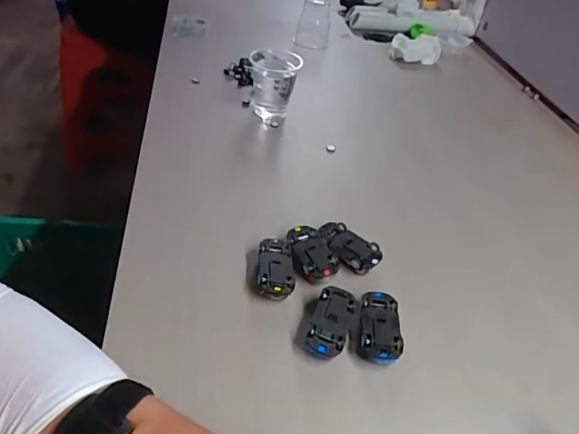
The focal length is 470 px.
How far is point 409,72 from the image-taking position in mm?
787

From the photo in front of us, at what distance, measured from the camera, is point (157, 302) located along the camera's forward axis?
1.273ft

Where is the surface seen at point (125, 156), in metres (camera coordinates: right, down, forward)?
(-0.565, -0.207, 1.604)

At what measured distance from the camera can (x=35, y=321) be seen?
311mm

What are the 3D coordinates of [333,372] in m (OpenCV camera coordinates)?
(0.033, 0.117, 0.357)

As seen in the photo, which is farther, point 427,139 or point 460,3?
point 460,3

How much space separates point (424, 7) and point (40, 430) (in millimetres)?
933

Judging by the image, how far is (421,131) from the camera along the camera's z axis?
659 mm

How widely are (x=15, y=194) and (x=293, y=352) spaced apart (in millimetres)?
1433

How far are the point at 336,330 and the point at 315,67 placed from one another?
539 millimetres

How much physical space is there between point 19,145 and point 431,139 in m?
1.505

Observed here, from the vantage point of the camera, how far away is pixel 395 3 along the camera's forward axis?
2.845 ft

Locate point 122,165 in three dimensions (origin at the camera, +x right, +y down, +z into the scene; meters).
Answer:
(-0.570, -0.176, 1.593)

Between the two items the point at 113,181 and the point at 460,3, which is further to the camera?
the point at 113,181

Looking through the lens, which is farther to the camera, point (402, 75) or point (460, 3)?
point (460, 3)

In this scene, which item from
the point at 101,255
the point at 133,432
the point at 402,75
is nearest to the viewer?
the point at 133,432

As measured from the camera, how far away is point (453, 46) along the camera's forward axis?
85.5 cm

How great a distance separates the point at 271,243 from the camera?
16.99 inches

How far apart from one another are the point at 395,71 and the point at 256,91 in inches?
10.80

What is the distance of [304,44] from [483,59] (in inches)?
12.14

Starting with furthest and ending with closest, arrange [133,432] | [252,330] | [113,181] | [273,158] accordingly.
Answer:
[113,181] > [273,158] > [252,330] > [133,432]

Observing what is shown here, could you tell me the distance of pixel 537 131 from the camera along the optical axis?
0.684 m

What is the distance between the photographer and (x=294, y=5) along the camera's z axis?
928 mm
